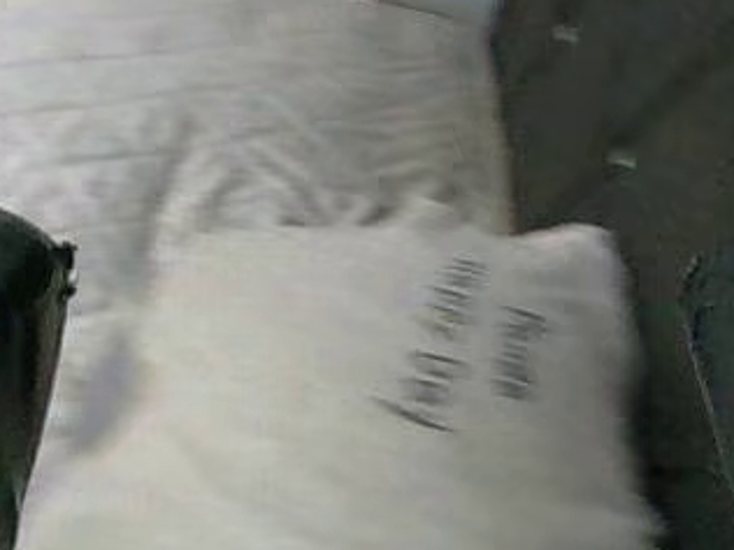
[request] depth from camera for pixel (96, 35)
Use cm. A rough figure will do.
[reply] I'd say 104 centimetres.
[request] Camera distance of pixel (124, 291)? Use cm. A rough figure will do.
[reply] I'd say 72 centimetres.
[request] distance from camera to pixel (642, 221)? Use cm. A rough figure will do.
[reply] It's roughly 60 centimetres from the lens.
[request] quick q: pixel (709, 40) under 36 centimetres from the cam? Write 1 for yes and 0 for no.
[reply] 0
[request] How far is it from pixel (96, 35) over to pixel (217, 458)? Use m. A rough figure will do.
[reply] Around 0.76 metres, point to point.
